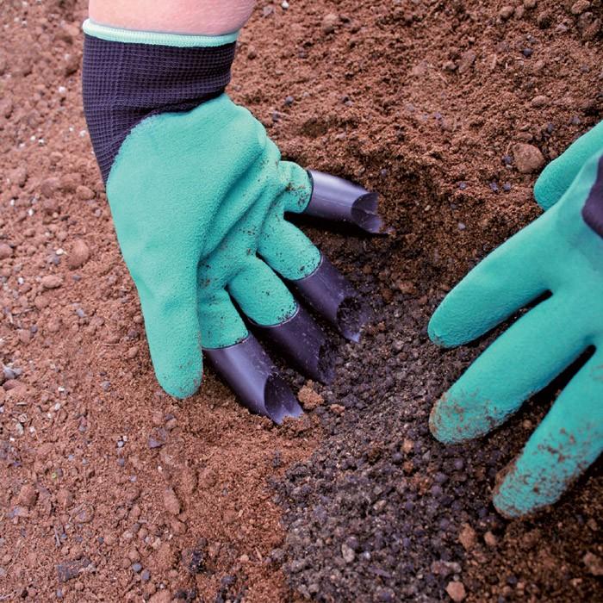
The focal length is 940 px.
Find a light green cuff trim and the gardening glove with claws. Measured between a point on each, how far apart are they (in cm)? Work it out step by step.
Light green cuff trim: at (154, 36), depth ≈ 50.8 cm
Gardening glove with claws: at (214, 217), depth ≈ 53.1 cm
Gap in the image plane ≈ 10.0 cm
Depth gap = 53.1 - 50.8 = 2.3 cm
Distance = sqrt(gap in the image plane^2 + depth gap^2) = sqrt(10.0^2 + 2.3^2) = 10.3 cm
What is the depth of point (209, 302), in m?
0.544
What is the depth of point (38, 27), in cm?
69.3
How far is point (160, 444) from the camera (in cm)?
53.6
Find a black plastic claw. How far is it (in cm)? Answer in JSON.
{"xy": [255, 379], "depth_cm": 53.3}
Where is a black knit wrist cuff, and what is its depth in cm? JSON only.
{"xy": [144, 85], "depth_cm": 51.7}
